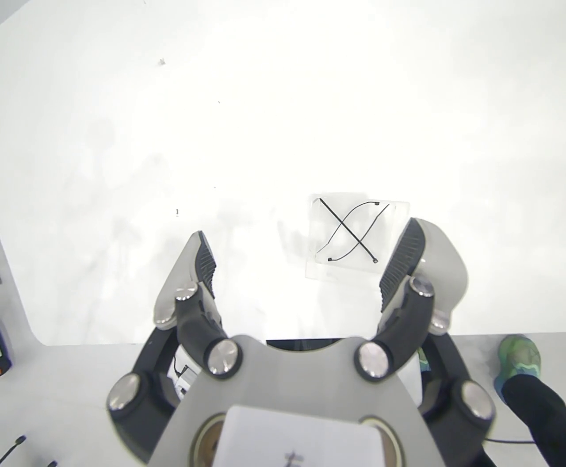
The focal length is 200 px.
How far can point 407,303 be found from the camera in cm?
6.8

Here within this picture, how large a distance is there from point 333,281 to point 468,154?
0.198m

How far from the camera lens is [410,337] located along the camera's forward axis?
6.1cm

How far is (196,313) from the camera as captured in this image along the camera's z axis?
0.075 meters

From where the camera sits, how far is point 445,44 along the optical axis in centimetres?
18.8

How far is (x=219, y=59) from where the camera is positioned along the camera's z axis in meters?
0.249

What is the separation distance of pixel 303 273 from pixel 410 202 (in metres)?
0.151

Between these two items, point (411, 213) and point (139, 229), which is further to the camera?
point (139, 229)

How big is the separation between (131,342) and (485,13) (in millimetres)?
651

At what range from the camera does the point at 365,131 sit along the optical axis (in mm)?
216

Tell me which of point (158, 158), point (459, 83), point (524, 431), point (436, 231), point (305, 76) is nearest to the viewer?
point (436, 231)

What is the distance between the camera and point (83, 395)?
1569 mm

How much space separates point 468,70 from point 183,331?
0.293m

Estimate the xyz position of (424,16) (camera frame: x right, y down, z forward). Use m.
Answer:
(0.119, -0.194, 0.189)

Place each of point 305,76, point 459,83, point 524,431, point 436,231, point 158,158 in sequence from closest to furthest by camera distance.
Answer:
point 436,231 → point 459,83 → point 305,76 → point 158,158 → point 524,431

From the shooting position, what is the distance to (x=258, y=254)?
0.271 m

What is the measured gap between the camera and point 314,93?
8.85 inches

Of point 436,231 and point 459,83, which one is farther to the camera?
point 459,83

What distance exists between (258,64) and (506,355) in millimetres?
1228

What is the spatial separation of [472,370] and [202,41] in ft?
4.418

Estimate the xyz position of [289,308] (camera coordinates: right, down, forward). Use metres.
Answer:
(-0.014, 0.123, 0.268)

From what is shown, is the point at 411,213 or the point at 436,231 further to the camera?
the point at 411,213

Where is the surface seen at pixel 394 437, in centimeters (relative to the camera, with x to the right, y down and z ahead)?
(2.2, 5.0, 4.5)
